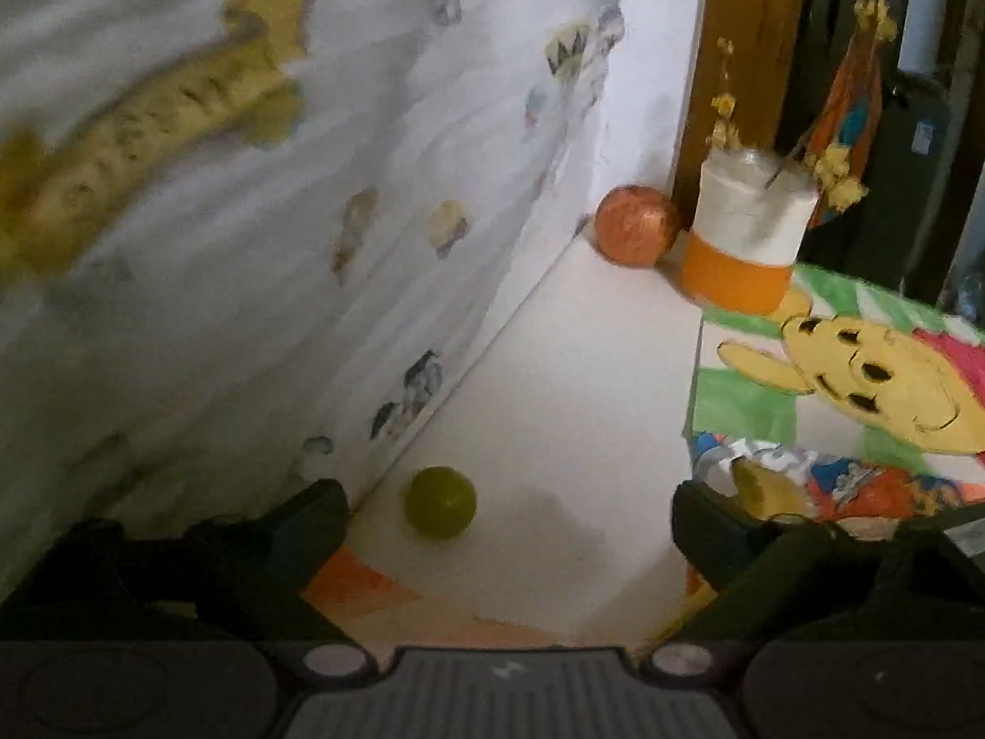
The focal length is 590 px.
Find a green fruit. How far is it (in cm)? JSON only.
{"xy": [439, 502], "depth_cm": 20.9}
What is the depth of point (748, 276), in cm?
37.4
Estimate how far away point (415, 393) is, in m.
0.19
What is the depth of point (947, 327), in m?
0.42
